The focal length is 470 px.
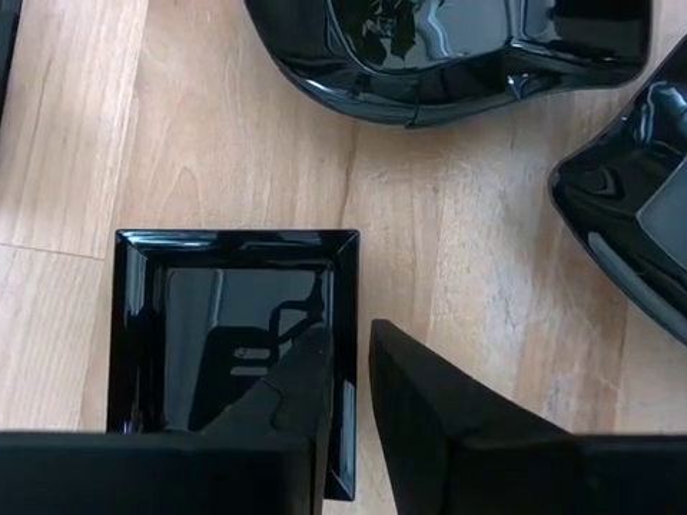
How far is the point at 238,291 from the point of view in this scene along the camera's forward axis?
0.386 ft

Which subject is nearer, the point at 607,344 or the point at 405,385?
the point at 405,385

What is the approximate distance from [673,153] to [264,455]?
104 millimetres

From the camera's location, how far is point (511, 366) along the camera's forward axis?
12.1 centimetres

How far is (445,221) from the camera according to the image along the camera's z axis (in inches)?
4.97

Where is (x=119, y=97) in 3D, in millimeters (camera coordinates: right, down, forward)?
(-71, -51, 140)

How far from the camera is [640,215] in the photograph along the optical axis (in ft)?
0.33

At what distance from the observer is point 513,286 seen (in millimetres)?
123

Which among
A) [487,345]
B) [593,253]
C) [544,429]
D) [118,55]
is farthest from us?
[118,55]

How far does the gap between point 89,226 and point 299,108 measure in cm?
7.4

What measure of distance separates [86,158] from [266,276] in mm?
75

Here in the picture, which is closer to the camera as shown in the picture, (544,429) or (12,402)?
(544,429)

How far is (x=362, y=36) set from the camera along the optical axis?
0.11 metres

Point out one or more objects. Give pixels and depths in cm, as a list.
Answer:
- square plate [231, 356]: 11.6 cm

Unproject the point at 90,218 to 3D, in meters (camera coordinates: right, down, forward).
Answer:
(-0.079, -0.012, 0.137)

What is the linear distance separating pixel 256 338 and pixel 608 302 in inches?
3.46

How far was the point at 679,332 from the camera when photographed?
9.7 centimetres

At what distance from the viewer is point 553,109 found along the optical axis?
0.414 feet
